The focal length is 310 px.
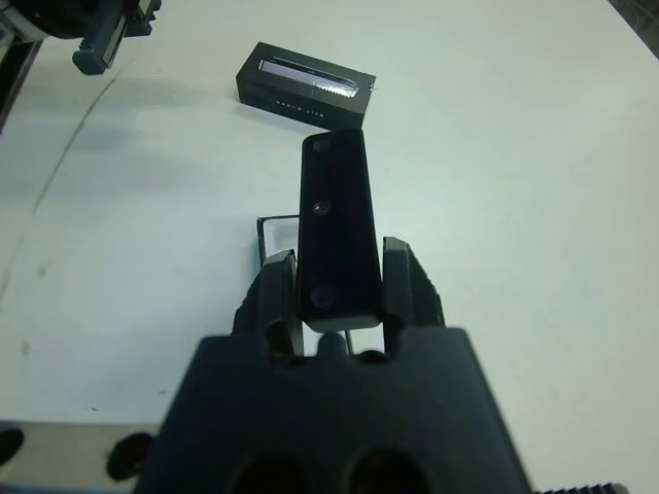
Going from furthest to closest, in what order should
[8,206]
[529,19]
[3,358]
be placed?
[529,19], [8,206], [3,358]

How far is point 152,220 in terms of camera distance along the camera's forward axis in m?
0.21

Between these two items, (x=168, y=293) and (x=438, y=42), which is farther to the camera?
(x=438, y=42)

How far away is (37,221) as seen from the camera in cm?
20.0

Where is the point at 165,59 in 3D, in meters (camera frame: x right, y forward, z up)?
(-0.159, 0.275, 0.187)

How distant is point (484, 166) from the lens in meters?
0.28

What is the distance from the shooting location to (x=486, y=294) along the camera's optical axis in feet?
0.76

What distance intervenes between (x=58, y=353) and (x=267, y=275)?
0.543ft

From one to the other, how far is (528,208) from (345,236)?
232 mm

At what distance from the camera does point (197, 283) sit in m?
0.20

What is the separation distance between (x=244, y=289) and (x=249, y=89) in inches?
6.69

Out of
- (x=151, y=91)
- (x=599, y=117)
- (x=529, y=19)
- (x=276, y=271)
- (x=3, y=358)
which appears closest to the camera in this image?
(x=276, y=271)

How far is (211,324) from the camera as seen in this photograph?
192 mm

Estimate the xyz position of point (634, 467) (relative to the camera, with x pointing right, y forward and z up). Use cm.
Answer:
(19.9, 19.6, -13.8)

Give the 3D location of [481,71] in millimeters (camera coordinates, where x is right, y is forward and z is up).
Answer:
(156, 337, 213)

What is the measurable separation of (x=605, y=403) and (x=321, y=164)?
0.25 meters

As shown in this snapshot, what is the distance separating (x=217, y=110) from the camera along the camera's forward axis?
0.26m

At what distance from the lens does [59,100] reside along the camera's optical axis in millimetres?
241

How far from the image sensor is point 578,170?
297 mm

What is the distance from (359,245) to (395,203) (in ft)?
0.51

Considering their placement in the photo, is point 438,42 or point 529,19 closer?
point 438,42

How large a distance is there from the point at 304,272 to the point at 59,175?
23.0 centimetres

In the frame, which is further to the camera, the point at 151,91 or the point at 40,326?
the point at 151,91
